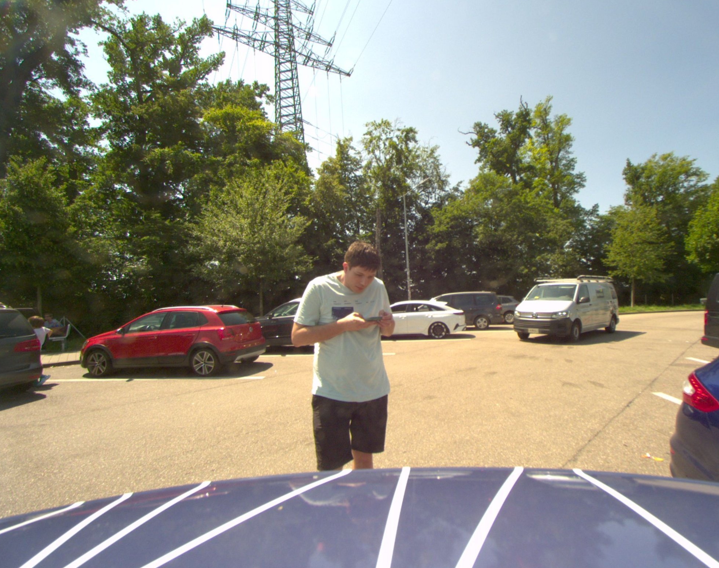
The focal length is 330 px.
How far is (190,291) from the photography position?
2228cm

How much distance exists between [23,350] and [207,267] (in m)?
12.7

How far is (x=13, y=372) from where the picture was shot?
6.35 meters

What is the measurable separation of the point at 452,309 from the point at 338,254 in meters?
12.3

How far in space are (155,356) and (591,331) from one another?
1201 centimetres

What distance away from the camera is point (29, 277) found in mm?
13424

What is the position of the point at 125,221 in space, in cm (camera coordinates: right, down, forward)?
(-1729, -462, 2845)

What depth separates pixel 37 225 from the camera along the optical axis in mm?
13903

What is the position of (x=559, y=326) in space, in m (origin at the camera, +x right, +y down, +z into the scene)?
(5.99, 1.26, 9.10)

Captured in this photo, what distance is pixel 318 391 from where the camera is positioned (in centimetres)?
188

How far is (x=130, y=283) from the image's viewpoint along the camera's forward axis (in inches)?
893

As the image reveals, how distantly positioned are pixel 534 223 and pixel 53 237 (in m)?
28.8

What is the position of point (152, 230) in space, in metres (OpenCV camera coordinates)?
(-12.48, -3.25, 22.97)

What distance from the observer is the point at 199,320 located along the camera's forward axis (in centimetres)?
757

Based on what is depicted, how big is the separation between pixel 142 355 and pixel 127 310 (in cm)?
1698

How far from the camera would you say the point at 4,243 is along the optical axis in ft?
44.0

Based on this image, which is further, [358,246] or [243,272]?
[358,246]

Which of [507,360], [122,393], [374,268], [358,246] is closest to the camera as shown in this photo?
[122,393]

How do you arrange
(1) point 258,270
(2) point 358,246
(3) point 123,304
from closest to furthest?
(1) point 258,270, (3) point 123,304, (2) point 358,246

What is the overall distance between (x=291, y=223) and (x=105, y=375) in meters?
12.0

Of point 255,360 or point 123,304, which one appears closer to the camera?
point 255,360

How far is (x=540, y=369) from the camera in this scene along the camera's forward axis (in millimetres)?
6719

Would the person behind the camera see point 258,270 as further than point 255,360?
Yes
